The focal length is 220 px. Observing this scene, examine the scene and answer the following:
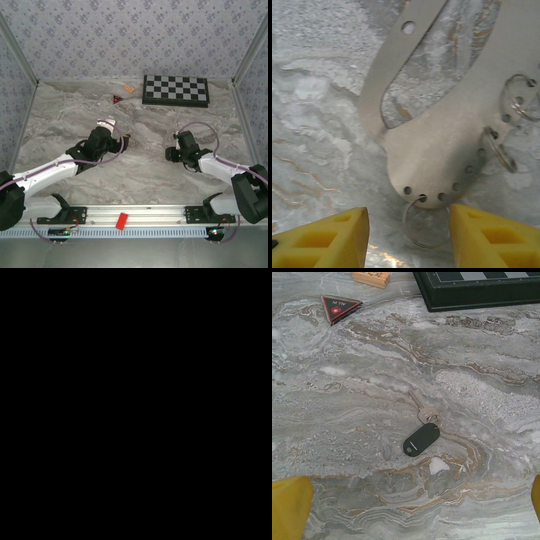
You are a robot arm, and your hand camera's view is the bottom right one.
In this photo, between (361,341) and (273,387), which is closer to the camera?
(273,387)

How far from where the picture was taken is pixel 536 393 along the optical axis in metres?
0.290

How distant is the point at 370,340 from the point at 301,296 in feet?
0.491

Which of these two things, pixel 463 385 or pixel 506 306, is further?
pixel 506 306

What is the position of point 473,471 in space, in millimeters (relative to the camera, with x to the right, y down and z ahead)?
(74, 71, 235)

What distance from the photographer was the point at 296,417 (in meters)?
0.257

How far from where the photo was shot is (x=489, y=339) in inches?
13.22

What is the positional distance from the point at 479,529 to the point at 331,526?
141mm

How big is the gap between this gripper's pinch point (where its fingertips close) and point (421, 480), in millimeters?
142

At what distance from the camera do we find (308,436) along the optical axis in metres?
0.247

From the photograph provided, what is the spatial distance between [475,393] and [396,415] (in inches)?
4.30

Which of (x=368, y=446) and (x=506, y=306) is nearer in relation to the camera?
(x=368, y=446)

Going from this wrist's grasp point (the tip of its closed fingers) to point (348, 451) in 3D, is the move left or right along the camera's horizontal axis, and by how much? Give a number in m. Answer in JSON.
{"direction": "left", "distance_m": 0.068}

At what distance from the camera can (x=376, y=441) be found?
247 millimetres

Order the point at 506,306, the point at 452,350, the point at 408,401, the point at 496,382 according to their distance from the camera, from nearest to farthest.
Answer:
the point at 408,401
the point at 496,382
the point at 452,350
the point at 506,306

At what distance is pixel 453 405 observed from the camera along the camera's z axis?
274mm

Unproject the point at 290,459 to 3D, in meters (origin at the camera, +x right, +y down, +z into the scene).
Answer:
(-0.121, 0.056, 0.234)

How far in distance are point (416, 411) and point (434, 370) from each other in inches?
2.72

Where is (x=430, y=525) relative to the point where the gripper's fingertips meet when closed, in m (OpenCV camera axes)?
(0.017, 0.079, 0.115)

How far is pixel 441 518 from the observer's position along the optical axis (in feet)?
0.693

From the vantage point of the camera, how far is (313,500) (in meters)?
0.215

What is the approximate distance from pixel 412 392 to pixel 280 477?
17.1 centimetres

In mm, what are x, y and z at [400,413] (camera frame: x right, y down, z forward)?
(-6, 8, 266)

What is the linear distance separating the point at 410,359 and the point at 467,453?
148mm

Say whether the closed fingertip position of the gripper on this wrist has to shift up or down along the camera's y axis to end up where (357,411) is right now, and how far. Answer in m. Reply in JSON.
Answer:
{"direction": "up", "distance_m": 0.028}

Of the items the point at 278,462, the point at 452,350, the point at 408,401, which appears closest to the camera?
the point at 278,462

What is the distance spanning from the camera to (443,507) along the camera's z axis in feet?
0.708
